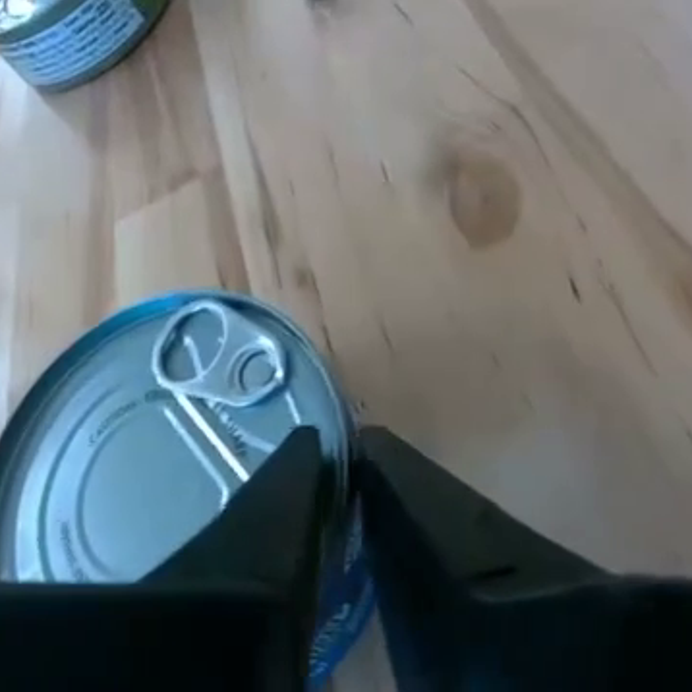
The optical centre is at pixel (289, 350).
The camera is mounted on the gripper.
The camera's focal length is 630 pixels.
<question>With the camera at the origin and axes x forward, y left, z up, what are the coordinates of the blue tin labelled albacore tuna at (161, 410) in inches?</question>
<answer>(5.1, 1.0, -0.5)</answer>
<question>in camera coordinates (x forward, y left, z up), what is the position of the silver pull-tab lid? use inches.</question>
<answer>(5.0, 0.5, -0.3)</answer>
